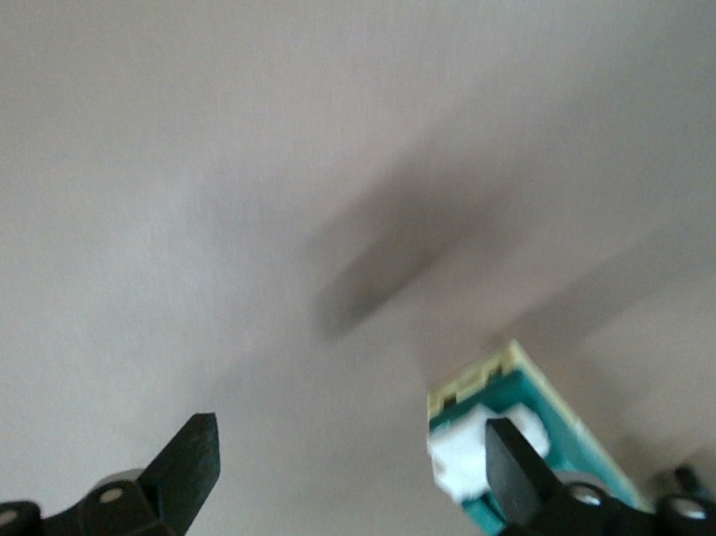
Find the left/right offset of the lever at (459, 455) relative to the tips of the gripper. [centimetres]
Right: 4 centimetres.
